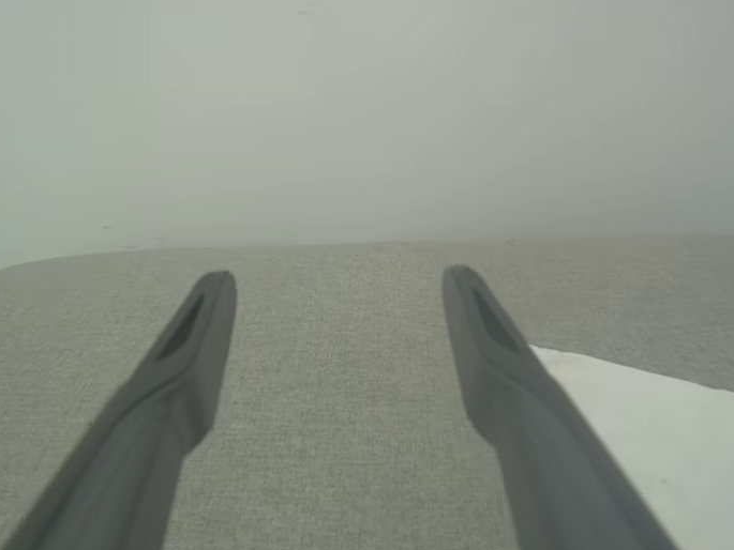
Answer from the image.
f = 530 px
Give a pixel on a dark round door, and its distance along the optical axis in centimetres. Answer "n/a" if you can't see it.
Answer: n/a
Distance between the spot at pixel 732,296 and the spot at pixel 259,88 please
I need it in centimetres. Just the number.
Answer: 44.4
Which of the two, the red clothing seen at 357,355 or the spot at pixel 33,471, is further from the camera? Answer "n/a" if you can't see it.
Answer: n/a
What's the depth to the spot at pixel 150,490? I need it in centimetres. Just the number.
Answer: 6.8
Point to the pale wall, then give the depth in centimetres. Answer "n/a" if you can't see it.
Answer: 367,37, 49.3 cm
